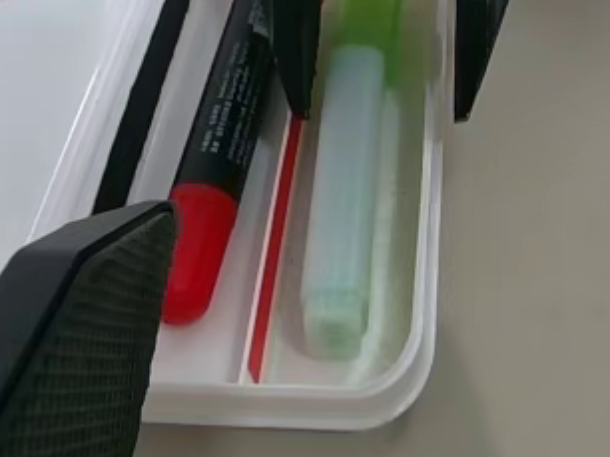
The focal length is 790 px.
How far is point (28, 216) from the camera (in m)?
0.192
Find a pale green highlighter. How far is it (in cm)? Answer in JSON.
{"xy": [347, 174], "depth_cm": 20.0}
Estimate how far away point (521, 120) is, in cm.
22.0
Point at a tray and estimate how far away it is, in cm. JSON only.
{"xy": [395, 394], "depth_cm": 16.3}
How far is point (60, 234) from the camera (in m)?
0.086
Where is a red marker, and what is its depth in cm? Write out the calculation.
Location: (216, 174)
Opposite edges: (189, 139), (252, 157)
Size in pixels = sqrt((252 - 189)^2 + (157 - 139)^2) = 66 px
Physical size: about 1.7 cm
Distance = focal length * physical size / size in pixels = 790 * 1.7 / 66 = 20.3 cm
